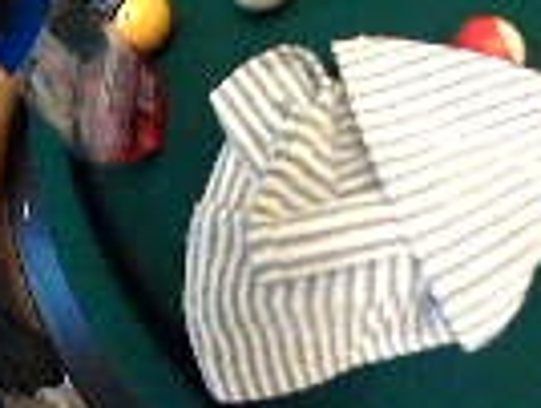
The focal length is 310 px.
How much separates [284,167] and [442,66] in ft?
0.408

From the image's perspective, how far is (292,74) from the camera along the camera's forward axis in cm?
21.3

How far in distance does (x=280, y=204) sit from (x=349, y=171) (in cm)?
4.9

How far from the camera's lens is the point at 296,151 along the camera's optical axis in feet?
0.656

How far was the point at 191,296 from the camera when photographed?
0.231 m

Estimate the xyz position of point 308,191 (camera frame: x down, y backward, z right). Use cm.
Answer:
(-0.8, -20.2, 2.4)

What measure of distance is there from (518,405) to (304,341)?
0.180 metres

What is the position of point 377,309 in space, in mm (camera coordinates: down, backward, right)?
(71, -190, 65)

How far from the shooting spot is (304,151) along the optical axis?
200 mm

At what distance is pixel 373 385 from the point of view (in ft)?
0.687

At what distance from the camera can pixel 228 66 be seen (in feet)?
0.871

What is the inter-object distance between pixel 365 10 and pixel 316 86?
0.096 m

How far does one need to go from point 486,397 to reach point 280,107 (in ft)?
0.894

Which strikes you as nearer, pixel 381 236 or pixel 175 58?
pixel 381 236

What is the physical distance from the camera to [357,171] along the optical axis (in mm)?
194

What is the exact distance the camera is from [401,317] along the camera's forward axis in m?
0.186

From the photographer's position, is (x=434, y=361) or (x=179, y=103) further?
(x=179, y=103)

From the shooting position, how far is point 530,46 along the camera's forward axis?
6.89 inches

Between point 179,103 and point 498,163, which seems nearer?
point 498,163

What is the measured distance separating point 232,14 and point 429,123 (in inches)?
8.79

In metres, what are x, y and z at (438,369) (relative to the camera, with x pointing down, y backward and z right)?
(0.130, -0.191, 0.112)
